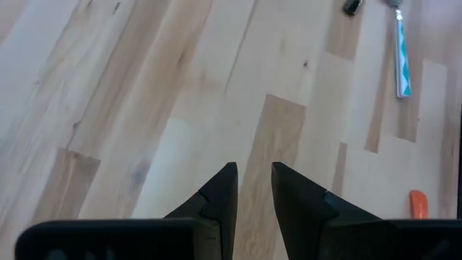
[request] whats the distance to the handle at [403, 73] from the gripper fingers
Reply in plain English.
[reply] The gap from the gripper tips to the handle at [403, 73] is around 26.9 cm.
